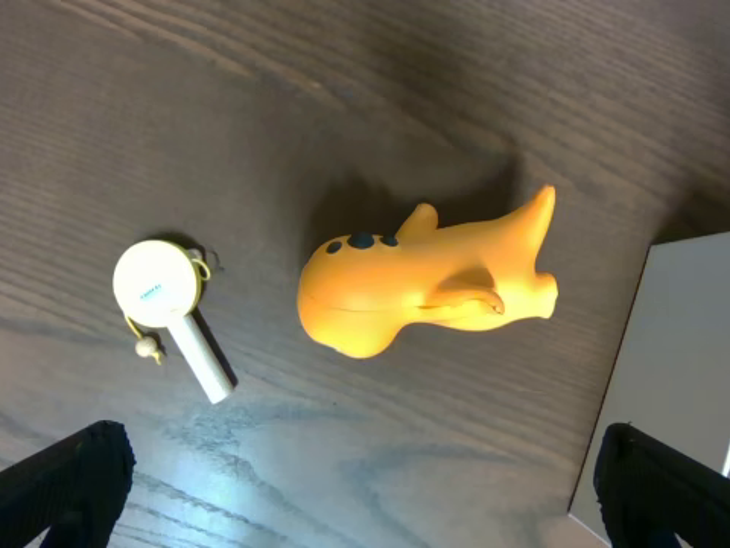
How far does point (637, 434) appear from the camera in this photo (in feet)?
0.283

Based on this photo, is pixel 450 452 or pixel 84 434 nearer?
pixel 84 434

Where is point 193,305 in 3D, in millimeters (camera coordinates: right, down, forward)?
(-100, 18, 286)

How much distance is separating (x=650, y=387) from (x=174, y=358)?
0.279 metres

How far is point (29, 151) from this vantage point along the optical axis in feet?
0.953

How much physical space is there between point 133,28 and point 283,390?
0.798 feet

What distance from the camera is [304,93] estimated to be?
0.313 meters

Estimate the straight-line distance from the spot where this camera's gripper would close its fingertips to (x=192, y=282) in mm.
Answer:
211

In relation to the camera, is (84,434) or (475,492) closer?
(84,434)

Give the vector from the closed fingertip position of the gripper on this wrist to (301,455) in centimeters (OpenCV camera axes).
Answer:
(-3.6, 7.7, 20.4)

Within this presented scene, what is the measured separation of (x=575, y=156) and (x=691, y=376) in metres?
0.156

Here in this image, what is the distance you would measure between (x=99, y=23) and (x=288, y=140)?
13.7 cm

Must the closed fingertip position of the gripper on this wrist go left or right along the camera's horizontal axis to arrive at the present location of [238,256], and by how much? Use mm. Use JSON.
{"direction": "left", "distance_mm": 75}

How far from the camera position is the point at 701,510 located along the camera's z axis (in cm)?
6.7

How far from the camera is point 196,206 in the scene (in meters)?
0.301

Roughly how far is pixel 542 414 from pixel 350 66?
10.10 inches

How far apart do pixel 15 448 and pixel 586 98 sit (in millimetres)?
420

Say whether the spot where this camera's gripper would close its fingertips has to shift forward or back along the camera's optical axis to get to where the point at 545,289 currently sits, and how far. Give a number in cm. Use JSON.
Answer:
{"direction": "forward", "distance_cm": 16.8}

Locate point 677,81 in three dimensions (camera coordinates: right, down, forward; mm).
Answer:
(219, -135, 347)

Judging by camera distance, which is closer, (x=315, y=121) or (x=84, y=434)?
(x=84, y=434)

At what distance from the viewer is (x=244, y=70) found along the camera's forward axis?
12.19 inches

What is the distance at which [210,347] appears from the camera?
29.1 cm

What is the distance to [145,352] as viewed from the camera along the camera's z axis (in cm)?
28.5

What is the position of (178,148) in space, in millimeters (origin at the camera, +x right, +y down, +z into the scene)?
(-115, -77, 301)

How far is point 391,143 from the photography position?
31.8cm
